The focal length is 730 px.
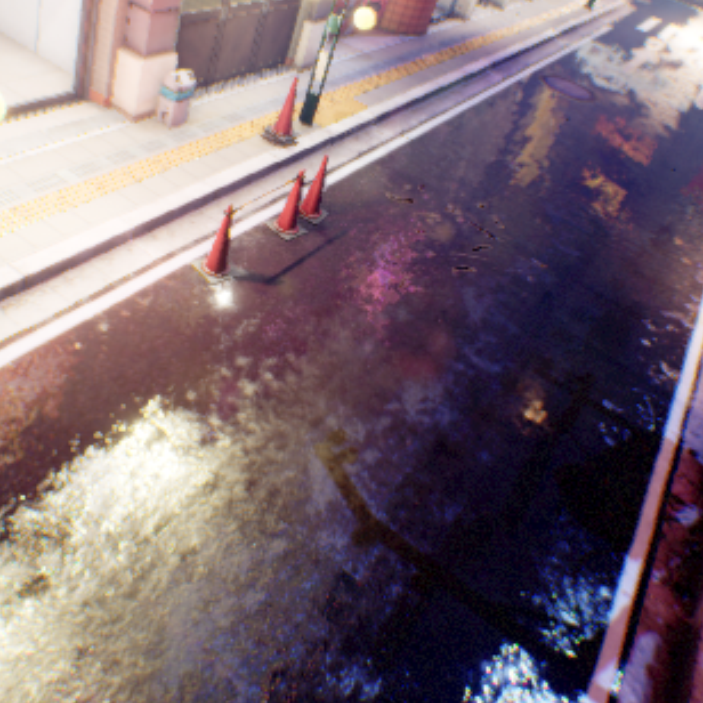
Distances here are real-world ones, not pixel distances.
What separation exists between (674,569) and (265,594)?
3630mm

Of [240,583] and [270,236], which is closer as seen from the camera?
[240,583]

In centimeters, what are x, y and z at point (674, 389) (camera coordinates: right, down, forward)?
(372, 37, 880)

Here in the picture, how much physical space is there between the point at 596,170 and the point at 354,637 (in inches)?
413

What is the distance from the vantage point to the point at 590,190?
1245 cm

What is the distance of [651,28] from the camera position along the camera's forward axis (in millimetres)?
25137

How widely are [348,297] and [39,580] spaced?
170 inches

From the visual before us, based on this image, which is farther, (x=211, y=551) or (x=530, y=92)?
(x=530, y=92)

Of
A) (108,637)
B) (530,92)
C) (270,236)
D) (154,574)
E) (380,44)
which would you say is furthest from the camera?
(530,92)

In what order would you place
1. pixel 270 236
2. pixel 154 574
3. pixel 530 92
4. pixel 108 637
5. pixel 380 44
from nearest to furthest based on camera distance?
pixel 108 637 < pixel 154 574 < pixel 270 236 < pixel 380 44 < pixel 530 92

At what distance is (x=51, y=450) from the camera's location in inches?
222

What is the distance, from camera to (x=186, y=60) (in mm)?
9675

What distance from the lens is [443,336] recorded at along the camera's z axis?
8.18 m

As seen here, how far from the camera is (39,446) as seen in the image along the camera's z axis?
5.65 m

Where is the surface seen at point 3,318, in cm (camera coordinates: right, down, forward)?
(-310, -32, 640)

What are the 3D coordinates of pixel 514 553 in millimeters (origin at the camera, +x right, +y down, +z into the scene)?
(1315, 1590, 6351)

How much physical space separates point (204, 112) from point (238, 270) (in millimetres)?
3326

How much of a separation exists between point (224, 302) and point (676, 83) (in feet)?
58.3

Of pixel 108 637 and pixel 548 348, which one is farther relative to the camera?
pixel 548 348

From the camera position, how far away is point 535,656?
5.74 m

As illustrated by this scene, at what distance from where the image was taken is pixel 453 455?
6929 mm

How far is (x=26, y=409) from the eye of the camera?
5833 millimetres

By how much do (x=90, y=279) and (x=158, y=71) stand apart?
347 cm
